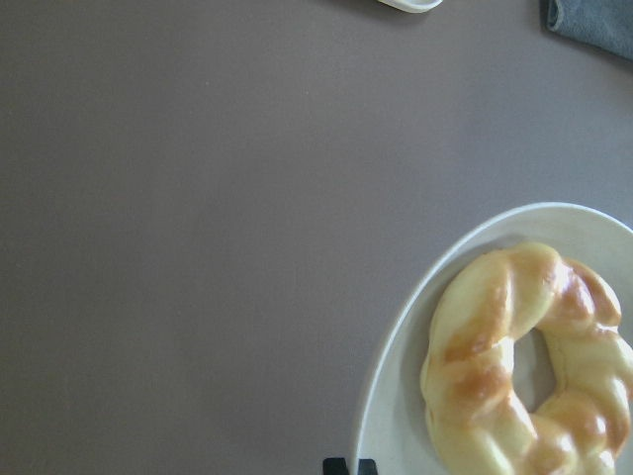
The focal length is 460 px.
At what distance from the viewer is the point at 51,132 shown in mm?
240

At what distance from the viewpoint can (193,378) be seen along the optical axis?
25.2cm

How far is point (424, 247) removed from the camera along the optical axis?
0.317 meters

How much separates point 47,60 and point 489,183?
0.295 metres

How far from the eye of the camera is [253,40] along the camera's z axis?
288mm

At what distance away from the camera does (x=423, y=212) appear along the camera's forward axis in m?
0.320

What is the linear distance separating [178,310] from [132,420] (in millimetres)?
60

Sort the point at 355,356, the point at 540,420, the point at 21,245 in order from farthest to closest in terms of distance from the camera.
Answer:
the point at 355,356, the point at 21,245, the point at 540,420

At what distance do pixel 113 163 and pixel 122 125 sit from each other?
0.023 m

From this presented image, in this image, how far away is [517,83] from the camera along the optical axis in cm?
36.9

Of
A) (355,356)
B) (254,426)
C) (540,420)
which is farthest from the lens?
(355,356)

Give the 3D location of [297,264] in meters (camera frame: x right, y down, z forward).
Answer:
(-0.012, 0.015, 0.281)

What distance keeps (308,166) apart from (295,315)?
93 mm

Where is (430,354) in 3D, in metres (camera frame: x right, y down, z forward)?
(0.044, 0.044, 0.177)

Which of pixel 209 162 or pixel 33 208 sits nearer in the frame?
pixel 33 208

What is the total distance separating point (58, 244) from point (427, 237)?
225 millimetres

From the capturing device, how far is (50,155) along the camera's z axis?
23.9 centimetres

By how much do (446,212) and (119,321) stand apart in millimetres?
223

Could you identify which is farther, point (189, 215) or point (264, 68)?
point (264, 68)

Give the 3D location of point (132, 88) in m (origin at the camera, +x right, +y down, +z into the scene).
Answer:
(-0.104, -0.085, 0.258)

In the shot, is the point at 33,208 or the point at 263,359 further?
the point at 263,359

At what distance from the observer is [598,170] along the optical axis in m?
0.391

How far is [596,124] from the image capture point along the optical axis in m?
0.397
